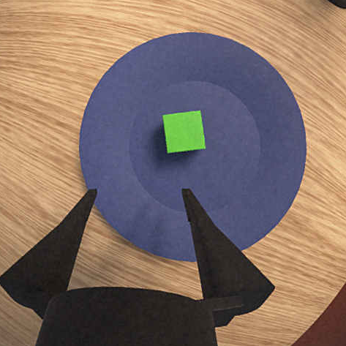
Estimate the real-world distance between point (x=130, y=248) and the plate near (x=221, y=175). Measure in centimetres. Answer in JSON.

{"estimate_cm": 13.7}

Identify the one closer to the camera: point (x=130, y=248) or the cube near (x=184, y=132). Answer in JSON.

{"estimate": "cube near (x=184, y=132)"}

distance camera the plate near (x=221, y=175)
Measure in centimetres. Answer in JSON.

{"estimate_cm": 21.9}

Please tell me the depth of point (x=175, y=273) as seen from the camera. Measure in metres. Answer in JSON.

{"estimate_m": 0.241}

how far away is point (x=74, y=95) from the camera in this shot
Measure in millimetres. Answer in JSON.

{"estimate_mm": 217}

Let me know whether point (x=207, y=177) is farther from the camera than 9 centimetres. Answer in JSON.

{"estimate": true}

